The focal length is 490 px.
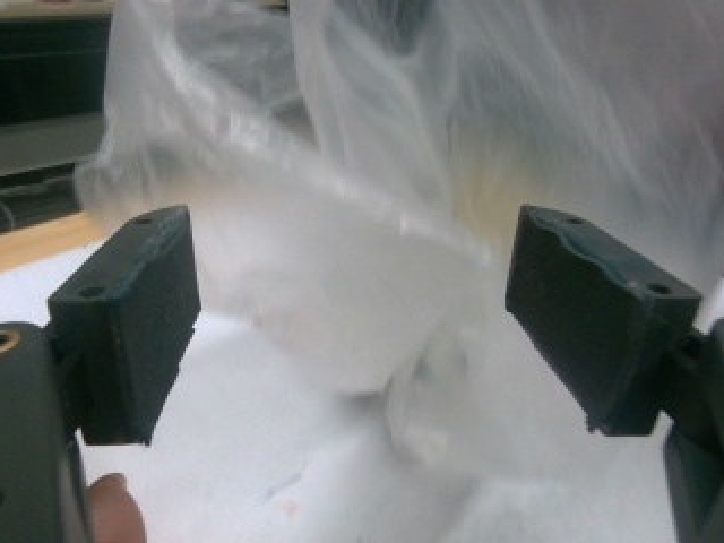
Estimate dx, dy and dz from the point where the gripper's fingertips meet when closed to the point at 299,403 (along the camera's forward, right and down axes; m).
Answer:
(0.179, -0.034, 0.082)

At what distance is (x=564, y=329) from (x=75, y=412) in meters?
0.086

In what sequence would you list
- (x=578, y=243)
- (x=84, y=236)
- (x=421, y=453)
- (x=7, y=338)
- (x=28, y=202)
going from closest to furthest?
(x=7, y=338) < (x=578, y=243) < (x=421, y=453) < (x=84, y=236) < (x=28, y=202)

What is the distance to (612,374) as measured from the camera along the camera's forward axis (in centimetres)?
8.3

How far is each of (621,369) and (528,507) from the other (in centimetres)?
20.8

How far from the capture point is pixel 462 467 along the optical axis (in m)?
0.269

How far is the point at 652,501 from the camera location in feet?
0.871

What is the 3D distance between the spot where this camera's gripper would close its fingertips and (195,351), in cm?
22.6

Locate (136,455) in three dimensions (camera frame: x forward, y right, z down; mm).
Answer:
(251, -119, 98)

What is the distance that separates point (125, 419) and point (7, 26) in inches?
42.30

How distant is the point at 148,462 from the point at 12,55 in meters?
1.548

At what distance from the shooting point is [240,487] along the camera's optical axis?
0.243 m

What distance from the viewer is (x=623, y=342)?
0.080 metres

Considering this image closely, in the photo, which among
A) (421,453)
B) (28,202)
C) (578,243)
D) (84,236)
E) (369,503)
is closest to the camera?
(578,243)

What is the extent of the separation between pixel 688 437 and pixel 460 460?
0.214 meters

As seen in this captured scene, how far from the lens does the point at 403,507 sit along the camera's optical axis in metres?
0.248

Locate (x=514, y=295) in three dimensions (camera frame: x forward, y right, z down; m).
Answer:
(0.114, 0.034, 0.005)

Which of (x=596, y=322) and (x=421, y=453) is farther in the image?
(x=421, y=453)

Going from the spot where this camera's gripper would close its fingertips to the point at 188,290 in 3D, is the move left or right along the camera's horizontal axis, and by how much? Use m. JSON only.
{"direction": "left", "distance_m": 0.034}

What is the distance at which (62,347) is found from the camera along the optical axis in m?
0.071

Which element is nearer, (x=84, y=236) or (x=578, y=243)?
(x=578, y=243)

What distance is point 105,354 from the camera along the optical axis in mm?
71

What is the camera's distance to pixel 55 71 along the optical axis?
1416mm

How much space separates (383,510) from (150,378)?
0.198m

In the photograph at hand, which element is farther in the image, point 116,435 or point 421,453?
point 421,453

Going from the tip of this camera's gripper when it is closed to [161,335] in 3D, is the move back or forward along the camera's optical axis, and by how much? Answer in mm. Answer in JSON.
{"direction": "back", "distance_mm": 21}

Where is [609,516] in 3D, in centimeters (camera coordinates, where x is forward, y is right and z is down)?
(25.6, 12.5, 12.4)
